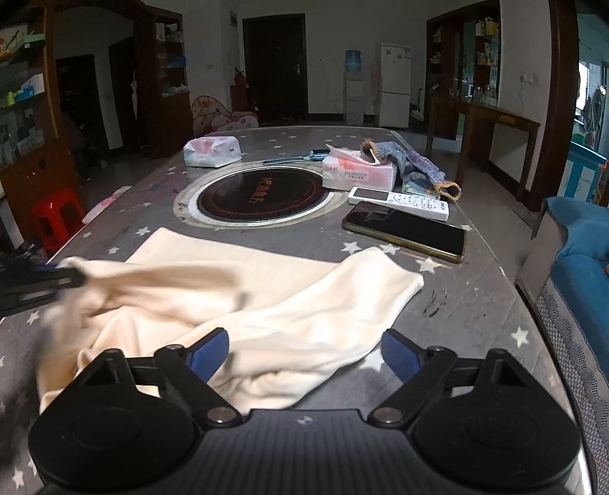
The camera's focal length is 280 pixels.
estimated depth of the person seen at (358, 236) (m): no person in this image
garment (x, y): (267, 305)
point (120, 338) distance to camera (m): 0.177
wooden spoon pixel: not in this picture
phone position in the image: (407, 230)
